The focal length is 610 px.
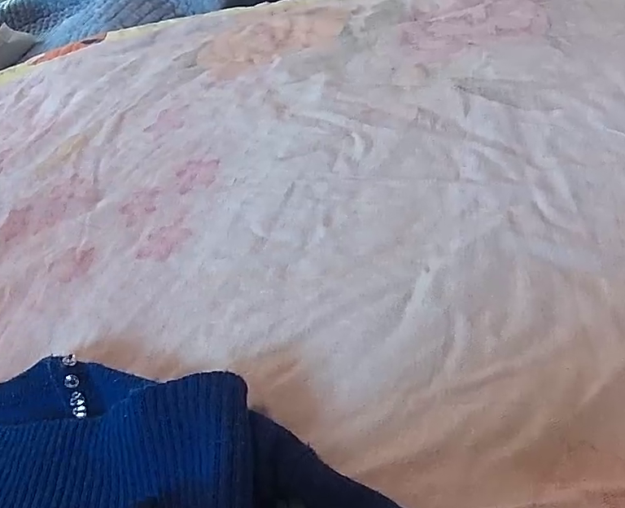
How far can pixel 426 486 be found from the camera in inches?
5.79

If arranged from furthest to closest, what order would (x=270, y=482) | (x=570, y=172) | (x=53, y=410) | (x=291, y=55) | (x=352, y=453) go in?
(x=291, y=55), (x=570, y=172), (x=53, y=410), (x=352, y=453), (x=270, y=482)

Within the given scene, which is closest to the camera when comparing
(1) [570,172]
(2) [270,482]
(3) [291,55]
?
(2) [270,482]

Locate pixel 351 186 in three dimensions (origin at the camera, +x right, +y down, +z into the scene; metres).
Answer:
(0.016, -0.027, 0.238)

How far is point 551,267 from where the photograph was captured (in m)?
0.185

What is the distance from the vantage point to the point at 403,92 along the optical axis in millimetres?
277

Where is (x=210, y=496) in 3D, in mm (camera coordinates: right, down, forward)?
(-22, 54, 128)

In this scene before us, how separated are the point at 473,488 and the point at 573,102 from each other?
17.4 centimetres

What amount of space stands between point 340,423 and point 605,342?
0.082 m

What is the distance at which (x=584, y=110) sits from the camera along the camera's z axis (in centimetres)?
23.5

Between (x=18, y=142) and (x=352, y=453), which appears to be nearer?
(x=352, y=453)

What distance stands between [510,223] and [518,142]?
0.156ft

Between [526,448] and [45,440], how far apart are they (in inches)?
5.41

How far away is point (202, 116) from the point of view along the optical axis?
0.314m

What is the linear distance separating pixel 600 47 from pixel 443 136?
10.7cm

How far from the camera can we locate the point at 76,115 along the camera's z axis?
14.58 inches

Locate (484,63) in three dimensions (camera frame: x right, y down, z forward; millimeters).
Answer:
(84, -94, 277)

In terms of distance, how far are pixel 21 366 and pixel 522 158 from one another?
8.40 inches

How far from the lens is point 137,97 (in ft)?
1.174

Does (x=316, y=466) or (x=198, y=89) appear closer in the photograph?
(x=316, y=466)

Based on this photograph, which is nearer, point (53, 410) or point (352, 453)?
point (352, 453)

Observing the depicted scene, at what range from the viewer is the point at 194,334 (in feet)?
0.679

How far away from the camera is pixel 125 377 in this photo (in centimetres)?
18.5
